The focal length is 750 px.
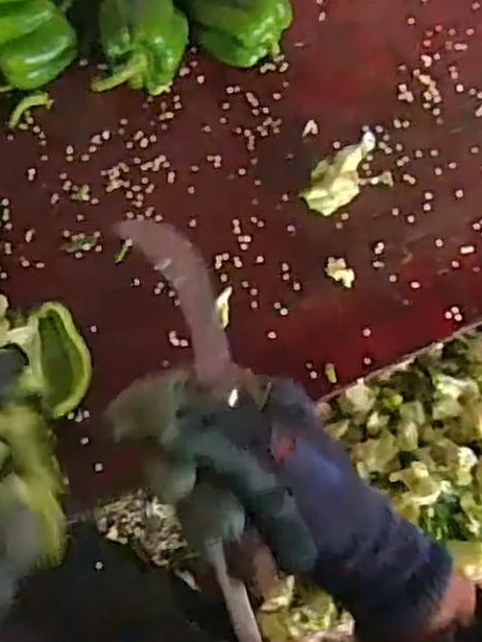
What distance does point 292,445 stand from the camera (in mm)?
330

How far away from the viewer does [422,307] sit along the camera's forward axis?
20.92 inches

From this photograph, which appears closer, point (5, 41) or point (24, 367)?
point (24, 367)

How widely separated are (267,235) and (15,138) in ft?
0.689

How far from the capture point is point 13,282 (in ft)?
1.714

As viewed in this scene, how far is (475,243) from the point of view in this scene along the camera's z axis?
1.802ft

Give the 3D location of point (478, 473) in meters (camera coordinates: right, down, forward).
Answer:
(0.238, 0.153, 0.767)

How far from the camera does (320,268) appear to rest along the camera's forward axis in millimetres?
536

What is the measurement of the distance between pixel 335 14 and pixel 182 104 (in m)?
0.151

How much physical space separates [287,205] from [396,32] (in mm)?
184

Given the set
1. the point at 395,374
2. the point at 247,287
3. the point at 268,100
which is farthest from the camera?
the point at 395,374

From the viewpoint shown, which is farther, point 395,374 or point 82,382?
point 395,374

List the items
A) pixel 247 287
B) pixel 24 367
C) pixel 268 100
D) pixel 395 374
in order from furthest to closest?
pixel 395 374, pixel 268 100, pixel 247 287, pixel 24 367

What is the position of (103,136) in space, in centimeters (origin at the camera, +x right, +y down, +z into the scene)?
(-10.5, -14.1, 56.9)

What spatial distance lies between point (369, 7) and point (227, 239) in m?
0.242

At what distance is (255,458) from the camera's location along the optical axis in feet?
1.056

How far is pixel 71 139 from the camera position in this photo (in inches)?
22.36

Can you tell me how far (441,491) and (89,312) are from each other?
0.416 m

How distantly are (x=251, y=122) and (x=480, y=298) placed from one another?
216 mm

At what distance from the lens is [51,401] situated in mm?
480

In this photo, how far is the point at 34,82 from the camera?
0.564 meters

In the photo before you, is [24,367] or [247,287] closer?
[24,367]

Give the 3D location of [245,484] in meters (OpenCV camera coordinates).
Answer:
(0.002, 0.071, 0.324)
